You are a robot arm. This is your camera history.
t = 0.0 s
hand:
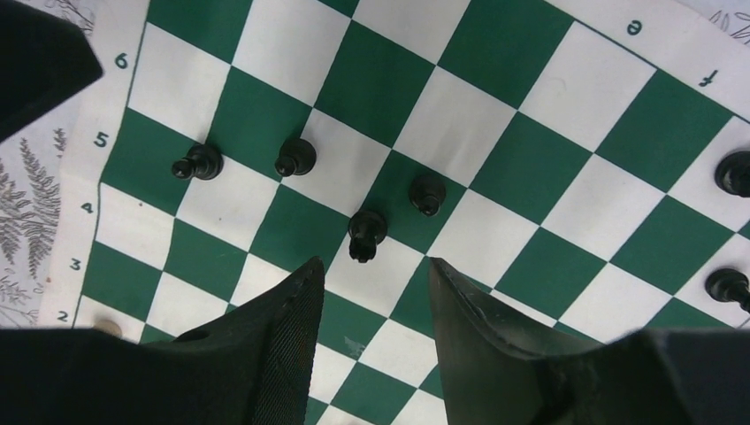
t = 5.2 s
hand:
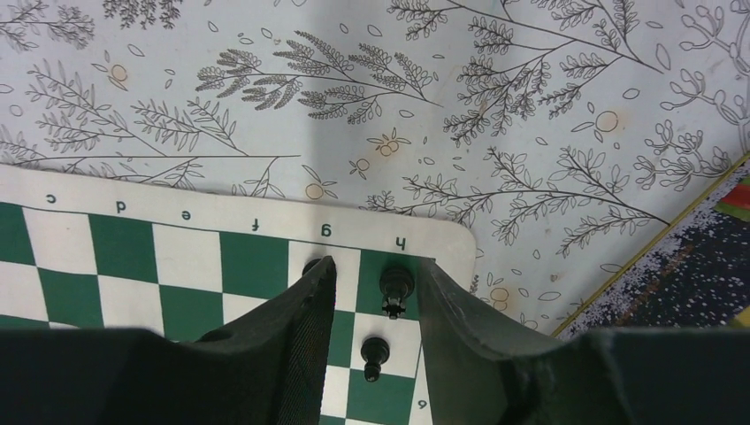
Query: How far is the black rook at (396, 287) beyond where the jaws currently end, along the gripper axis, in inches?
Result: 0.4
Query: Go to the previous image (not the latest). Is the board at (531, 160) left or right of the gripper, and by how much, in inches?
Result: 2.5 to the right
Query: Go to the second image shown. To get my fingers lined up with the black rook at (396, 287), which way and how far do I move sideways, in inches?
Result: 0.4 to the right
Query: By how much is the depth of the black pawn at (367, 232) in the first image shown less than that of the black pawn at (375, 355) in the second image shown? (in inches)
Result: 1.6
